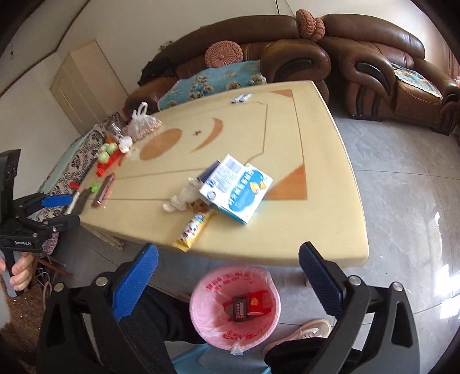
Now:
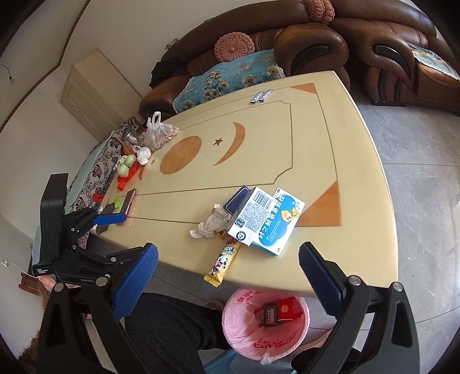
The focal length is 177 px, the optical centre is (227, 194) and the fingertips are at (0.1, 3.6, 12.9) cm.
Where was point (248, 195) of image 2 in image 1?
[220, 161]
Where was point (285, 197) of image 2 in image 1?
[254, 172]
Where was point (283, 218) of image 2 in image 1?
[252, 189]
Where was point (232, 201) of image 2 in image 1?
[205, 174]
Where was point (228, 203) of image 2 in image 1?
[202, 176]
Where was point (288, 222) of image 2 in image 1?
[256, 193]
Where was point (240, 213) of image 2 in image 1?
[212, 174]
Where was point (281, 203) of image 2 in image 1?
[251, 177]
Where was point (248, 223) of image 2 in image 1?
[219, 185]
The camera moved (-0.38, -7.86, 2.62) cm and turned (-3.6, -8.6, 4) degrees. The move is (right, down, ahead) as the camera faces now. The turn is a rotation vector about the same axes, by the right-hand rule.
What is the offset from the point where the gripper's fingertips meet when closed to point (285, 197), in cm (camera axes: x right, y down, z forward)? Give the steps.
Same point in image 1: (254, 172)
Lens distortion: small
Corrected for the turn = (254, 172) rotated by (3.6, 8.6, -4) degrees = (280, 157)
Shift in y = 157 − 197 = -40 px
Pixels from centre = 157 − 194 = -37 px
Depth = (focal length × move down − pixels from centre × move ahead) / shift = (177 × (-7.86) − (-37) × 2.62) / (-40) = (-1391.22 − (-96.94)) / (-40) = -1294.28 / (-40) = 32.4 cm
Right of the camera ≈ 11.0 cm
Down from the camera ≈ 0.6 cm
Offset = (right, down, depth) − fingertips = (11.0, 0.6, 32.4) − (0.1, 3.6, 12.9) = (10.9, -3.0, 19.5) cm
Would closing now pinch that exact spot? no
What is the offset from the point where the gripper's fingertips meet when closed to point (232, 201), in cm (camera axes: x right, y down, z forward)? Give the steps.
Same point in image 1: (205, 174)
Lens distortion: small
Corrected for the turn = (205, 174) rotated by (3.6, 8.6, -4) degrees = (230, 163)
Shift in y = 163 − 201 = -38 px
Pixels from centre = 163 − 194 = -31 px
Depth = (focal length × move down − pixels from centre × move ahead) / shift = (177 × (-7.86) − (-31) × 2.62) / (-38) = (-1391.22 − (-81.22)) / (-38) = -1310 / (-38) = 34.5 cm
Right of the camera = (x − centre x) × depth / focal length = (232 − 227) × 34.5 / 177 = 1.0 cm
Down from the camera = (y − centre y) × depth / focal length = (201 − 194) × 34.5 / 177 = 1.4 cm
Offset = (right, down, depth) − fingertips = (1.0, 1.4, 34.5) − (0.1, 3.6, 12.9) = (0.9, -2.2, 21.6) cm
Would closing now pinch that exact spot? no
